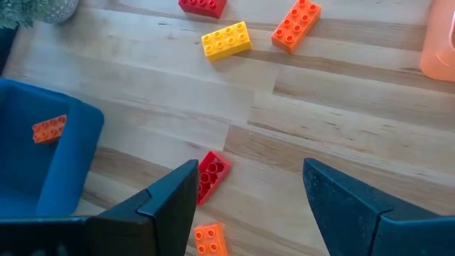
(1) Relative to the fingertips, is the red block at pixel x=214, y=166 or the blue tray at pixel x=54, y=171 nearer? Answer in a sentence.
Solution: It would be the red block.
(2) How far to go forward till I'm level with the pale orange bin at pixel x=438, y=52? Report lengths in m. Tell me briefly.
Solution: Estimated 0.143 m.
(3) Is 0.13 m more than the distance from the fingertips to the yellow block at pixel x=226, y=42?
Solution: No.
(4) I'd like to know the vertical offset, gripper frame, from my fingers' line to the pale orange bin at pixel x=438, y=52. Report lengths in m. Tell me briefly.
Solution: Approximately 0.046 m up.
(5) Is the pale orange bin at pixel x=438, y=52 left or right of the robot hand? Answer in a sentence.
Solution: I'd say right.
